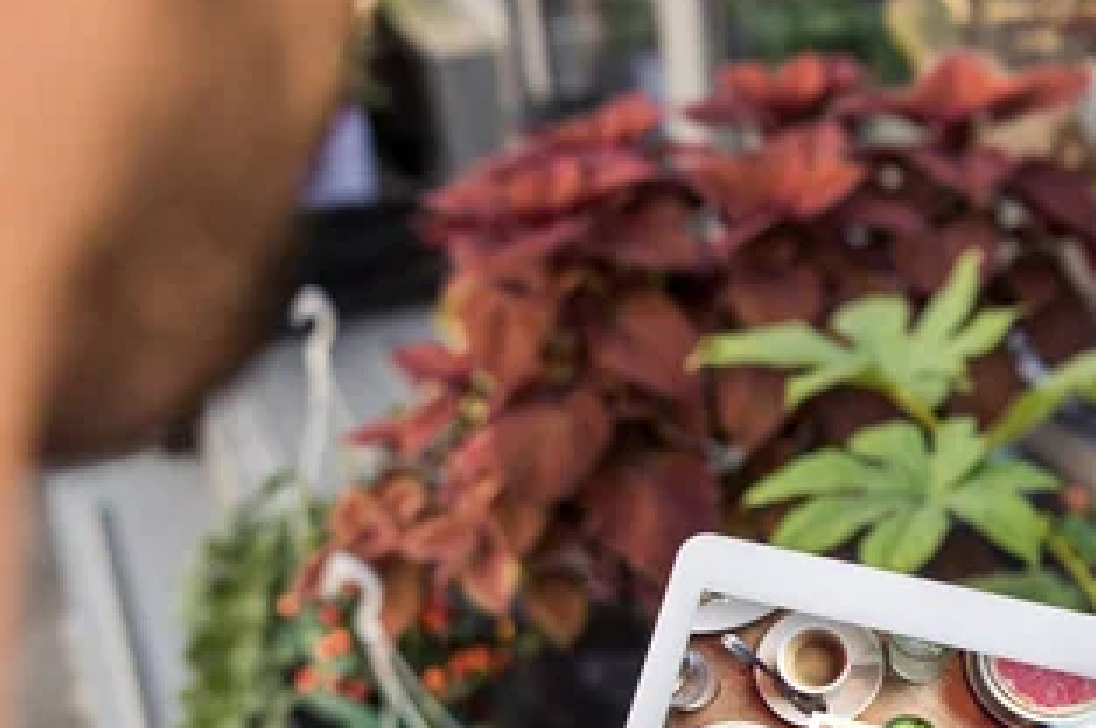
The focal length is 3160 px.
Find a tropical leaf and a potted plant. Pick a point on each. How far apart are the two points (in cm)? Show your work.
Tropical leaf: pixel (908, 495), depth ≈ 139.8 cm
Potted plant: pixel (674, 267), depth ≈ 164.2 cm
Difference across the image ≈ 17.1 cm
Depth difference = 164.2 − 139.8 = 24.4 cm
Straight-line distance = √(difference across the image² + depth difference²) = √(17.1² + 24.4²) = 29.8 cm
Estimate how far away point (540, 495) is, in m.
1.58
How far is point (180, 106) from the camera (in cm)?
60.0
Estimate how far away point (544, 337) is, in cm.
162.4
